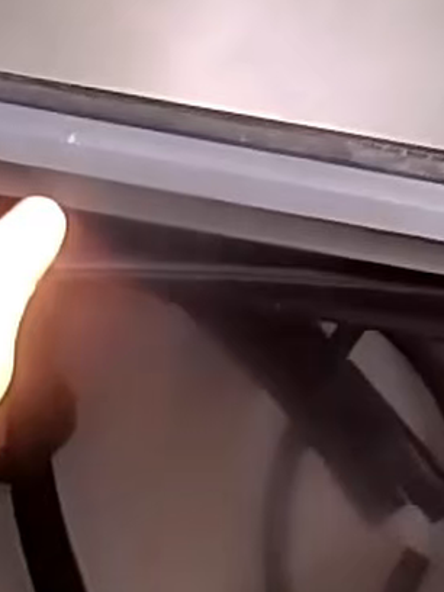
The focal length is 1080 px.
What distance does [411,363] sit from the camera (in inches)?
31.62

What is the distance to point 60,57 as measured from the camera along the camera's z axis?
84.1cm

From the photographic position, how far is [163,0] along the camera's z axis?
84.5 centimetres

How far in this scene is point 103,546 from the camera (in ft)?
2.87

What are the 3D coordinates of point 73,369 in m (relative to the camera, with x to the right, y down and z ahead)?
(-0.115, 0.056, 0.861)

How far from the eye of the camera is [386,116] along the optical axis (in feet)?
2.76

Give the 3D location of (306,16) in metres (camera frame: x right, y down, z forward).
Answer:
(0.067, -0.221, 0.840)

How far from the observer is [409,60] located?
83.7cm

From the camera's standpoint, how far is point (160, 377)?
0.89 meters

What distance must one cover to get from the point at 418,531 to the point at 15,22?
0.49 metres

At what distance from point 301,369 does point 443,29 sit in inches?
11.58

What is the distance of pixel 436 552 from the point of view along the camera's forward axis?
2.602ft

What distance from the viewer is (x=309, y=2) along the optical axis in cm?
83.9

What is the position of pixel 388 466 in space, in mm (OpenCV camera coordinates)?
(119, 121, 777)
